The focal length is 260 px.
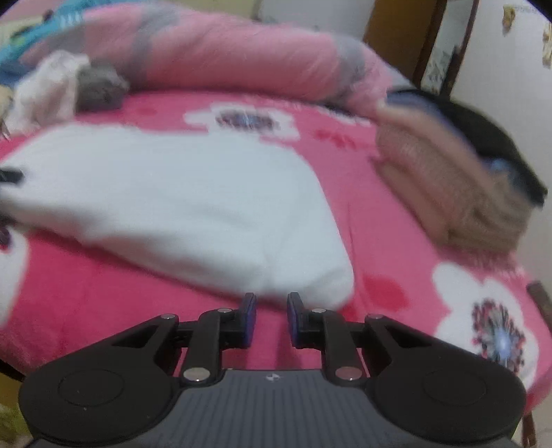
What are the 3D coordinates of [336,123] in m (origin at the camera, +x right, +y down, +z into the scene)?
(0.164, -0.275, 0.662)

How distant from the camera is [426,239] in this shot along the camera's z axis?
0.31 meters

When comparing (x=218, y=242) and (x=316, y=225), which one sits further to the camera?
(x=316, y=225)

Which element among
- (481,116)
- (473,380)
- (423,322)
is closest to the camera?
(473,380)

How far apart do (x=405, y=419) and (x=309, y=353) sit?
126 mm

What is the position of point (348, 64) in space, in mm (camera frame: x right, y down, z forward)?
(226, -502, 685)

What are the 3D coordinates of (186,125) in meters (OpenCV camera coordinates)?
(-0.167, -0.189, 0.448)

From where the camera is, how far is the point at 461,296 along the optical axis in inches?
9.07

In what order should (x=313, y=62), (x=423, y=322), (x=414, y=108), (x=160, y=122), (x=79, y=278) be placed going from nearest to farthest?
(x=79, y=278) → (x=423, y=322) → (x=414, y=108) → (x=160, y=122) → (x=313, y=62)

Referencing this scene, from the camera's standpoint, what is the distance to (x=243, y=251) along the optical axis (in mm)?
177

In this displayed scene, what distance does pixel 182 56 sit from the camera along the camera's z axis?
546mm

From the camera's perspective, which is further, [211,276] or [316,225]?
[316,225]

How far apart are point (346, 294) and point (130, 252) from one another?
158 mm

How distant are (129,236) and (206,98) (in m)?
0.56

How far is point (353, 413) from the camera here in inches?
1.63

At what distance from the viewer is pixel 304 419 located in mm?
41

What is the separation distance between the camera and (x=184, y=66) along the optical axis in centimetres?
56.7

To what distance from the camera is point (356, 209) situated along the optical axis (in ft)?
1.07

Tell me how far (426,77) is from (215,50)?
2.39 m

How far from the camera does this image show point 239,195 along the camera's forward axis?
23.4cm

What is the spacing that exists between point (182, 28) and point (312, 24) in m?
1.99

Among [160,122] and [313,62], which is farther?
[313,62]

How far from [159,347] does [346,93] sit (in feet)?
2.87
